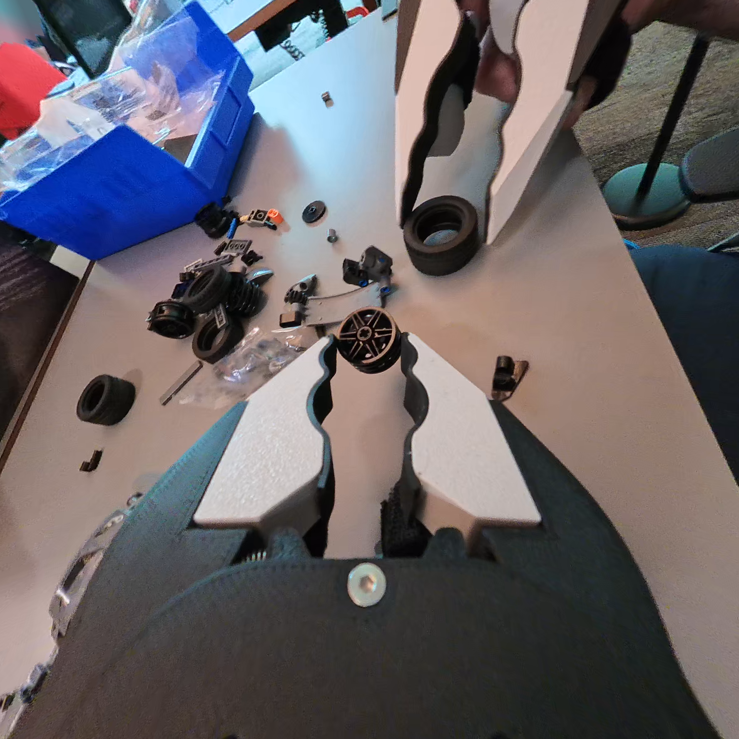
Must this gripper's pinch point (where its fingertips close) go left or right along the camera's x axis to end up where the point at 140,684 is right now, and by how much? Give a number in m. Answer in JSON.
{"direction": "left", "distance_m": 0.029}

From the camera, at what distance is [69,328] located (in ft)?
1.331

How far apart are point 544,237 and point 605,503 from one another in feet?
0.458

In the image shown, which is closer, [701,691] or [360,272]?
[701,691]

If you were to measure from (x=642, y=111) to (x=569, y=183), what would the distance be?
144.6 cm

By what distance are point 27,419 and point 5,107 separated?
2.482 metres

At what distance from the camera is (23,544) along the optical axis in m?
0.272

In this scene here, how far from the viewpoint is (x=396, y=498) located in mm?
145

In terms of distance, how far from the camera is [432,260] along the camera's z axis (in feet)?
0.604

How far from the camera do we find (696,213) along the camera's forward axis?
0.888m

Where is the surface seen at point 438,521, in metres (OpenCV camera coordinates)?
(0.015, 0.034, 0.068)

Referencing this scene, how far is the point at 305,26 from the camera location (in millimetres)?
2594

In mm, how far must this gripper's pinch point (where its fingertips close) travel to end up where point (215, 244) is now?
268

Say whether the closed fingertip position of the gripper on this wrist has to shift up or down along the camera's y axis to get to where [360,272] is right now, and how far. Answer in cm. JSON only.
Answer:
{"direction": "up", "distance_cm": 4.4}

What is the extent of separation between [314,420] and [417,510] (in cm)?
3.6

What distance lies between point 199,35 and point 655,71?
1.593 metres

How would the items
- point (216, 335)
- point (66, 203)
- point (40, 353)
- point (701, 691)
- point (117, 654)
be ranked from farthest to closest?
1. point (40, 353)
2. point (66, 203)
3. point (216, 335)
4. point (701, 691)
5. point (117, 654)

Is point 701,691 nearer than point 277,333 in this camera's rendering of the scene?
Yes

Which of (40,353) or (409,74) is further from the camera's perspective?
(40,353)

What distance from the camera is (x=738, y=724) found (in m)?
0.093

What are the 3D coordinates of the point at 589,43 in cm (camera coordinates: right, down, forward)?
(8.6, -12.7, 12.1)

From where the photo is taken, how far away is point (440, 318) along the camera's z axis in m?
0.186

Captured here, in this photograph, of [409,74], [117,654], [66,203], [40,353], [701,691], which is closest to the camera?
[117,654]

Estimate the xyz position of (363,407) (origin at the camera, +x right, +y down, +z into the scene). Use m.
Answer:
(-0.004, 0.023, 0.184)

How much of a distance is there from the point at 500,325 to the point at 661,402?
7.4 centimetres

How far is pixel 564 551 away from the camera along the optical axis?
2.24 inches

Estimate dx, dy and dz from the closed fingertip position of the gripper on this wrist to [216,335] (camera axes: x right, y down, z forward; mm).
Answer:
(-132, -14, 115)
